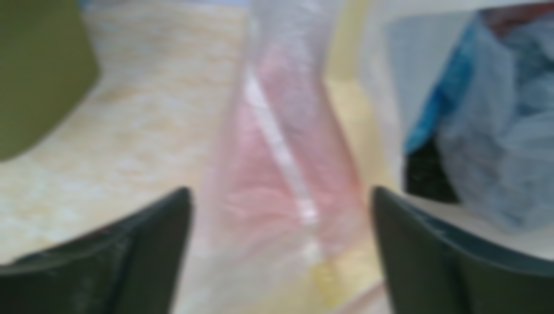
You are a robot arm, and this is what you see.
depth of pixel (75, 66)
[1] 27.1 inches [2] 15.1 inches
2
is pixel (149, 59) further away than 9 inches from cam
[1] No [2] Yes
2
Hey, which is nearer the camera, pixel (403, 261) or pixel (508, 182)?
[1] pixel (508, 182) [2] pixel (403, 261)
2
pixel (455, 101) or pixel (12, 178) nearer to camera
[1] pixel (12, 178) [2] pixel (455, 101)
2
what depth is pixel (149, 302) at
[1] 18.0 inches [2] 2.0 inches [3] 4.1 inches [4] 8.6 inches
3
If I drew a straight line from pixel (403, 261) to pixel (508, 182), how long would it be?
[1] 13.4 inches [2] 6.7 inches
2
